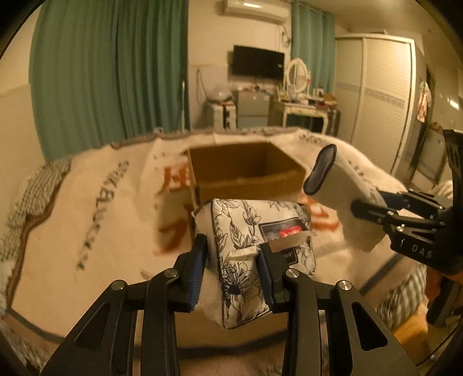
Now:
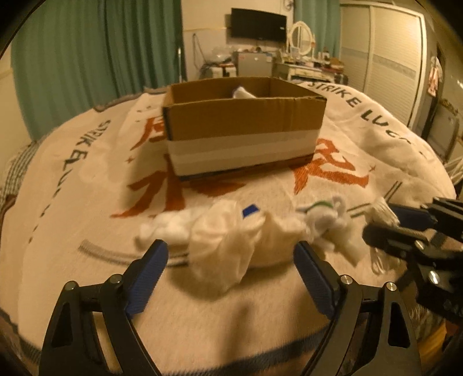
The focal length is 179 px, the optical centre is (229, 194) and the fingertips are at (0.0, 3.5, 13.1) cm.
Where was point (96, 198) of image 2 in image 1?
[135, 237]
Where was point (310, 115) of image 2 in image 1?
[292, 185]
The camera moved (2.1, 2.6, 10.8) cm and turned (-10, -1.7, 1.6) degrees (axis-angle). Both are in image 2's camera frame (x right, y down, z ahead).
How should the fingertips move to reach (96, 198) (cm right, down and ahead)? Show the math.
In image 1: (135, 237)
Lens distortion: too large to triangulate
Depth by eye: about 19.9 cm
Right of the camera: about -18.6 cm
Down from the camera: about 0.6 cm
From the fingertips = (right, down, depth) - fingertips = (-18.6, 0.6, 19.9) - (0.0, 3.5, 13.1) = (-18.6, -2.9, 6.8) cm
Between the fingers? no
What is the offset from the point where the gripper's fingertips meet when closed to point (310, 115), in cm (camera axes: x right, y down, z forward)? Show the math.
In image 1: (292, 185)
Lens distortion: too large to triangulate
Depth by eye: about 19.6 cm
Right of the camera: about 10.3 cm
Down from the camera: about -10.1 cm
From the fingertips = (right, down, depth) - fingertips = (10.3, -10.1, 19.6) - (0.0, 3.5, 13.1) = (10.3, -13.6, 6.5) cm
Between the fingers? no
